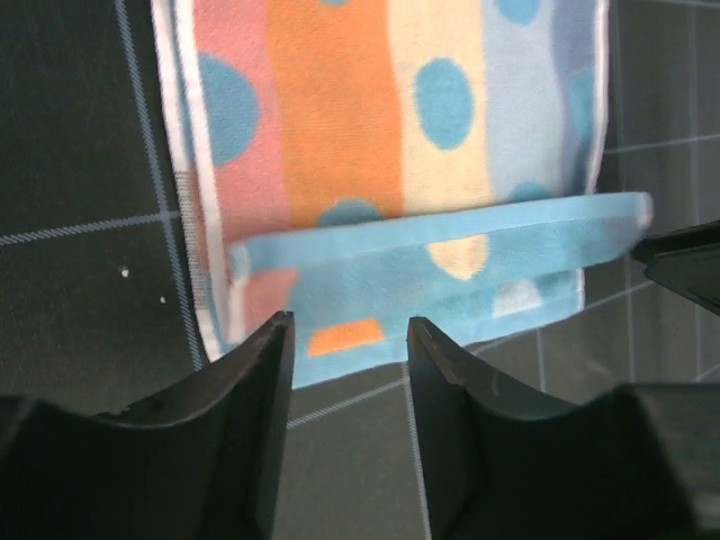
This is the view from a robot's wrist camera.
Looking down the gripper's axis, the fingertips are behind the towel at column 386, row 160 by 4in.
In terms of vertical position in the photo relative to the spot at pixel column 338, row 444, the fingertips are further up.
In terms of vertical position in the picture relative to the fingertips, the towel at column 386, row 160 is further up.
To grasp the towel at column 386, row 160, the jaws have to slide right.
